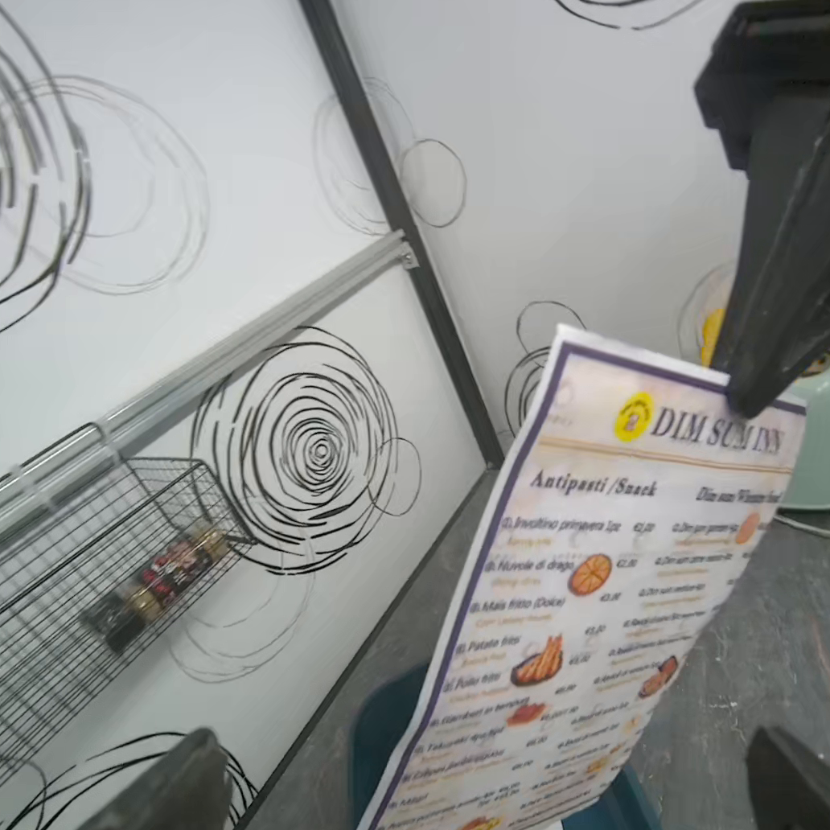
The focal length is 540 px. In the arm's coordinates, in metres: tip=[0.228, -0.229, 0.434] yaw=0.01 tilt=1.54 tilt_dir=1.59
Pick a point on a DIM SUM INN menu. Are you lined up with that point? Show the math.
DIM SUM INN menu: at (643, 482)
Going straight down, the gripper lands: below the image
Gap right in the image ~ 0.045 m
Gap up in the image ~ 0.072 m
Image right, in the arm's axes = (cos(yaw), sin(yaw)) = (cos(0.01), sin(0.01)) = (1.000, 0.010)
Image up, in the arm's axes = (-sin(yaw), cos(yaw)) = (-0.010, 1.000)
Move = gap right * image right + gap up * image up = 0.045 * (1.000, 0.010) + 0.072 * (-0.010, 1.000) = (0.044, 0.072) m
Target = tip + move = (0.228, -0.229) + (0.044, 0.072) = (0.272, -0.157) m
Distance to move = sqrt(0.044**2 + 0.072**2) = 0.084 m
Lined up (within 0.02 m)? 0.084 >= 0.02, so no
